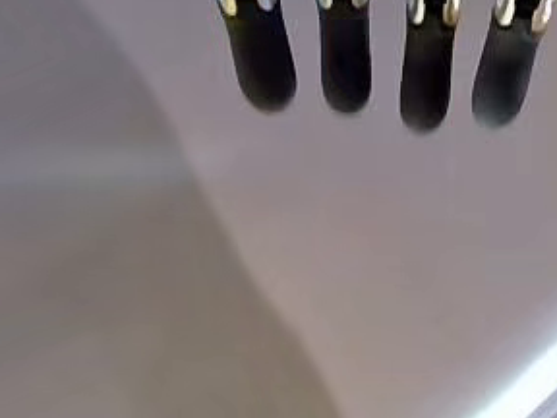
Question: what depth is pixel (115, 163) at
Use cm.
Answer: Somewhere near 71.7 centimetres.

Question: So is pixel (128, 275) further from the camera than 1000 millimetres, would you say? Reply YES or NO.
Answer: NO.

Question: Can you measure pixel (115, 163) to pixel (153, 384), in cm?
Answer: I'd say 26.5 centimetres.

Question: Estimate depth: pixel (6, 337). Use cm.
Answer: Pixel (6, 337) sits about 70.0 centimetres away.

